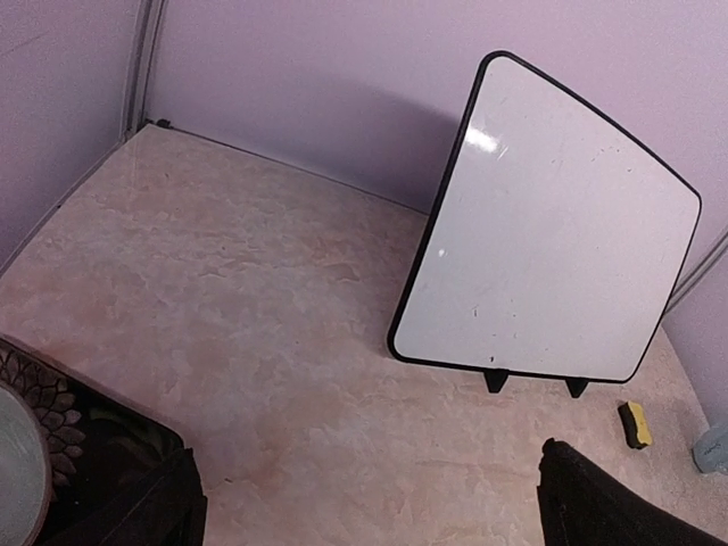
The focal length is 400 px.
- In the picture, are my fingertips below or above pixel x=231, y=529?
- above
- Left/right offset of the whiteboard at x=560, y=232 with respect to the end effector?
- 19.6 centimetres to the right
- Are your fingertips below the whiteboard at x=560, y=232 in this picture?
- yes
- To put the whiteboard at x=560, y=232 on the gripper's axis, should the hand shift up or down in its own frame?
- down
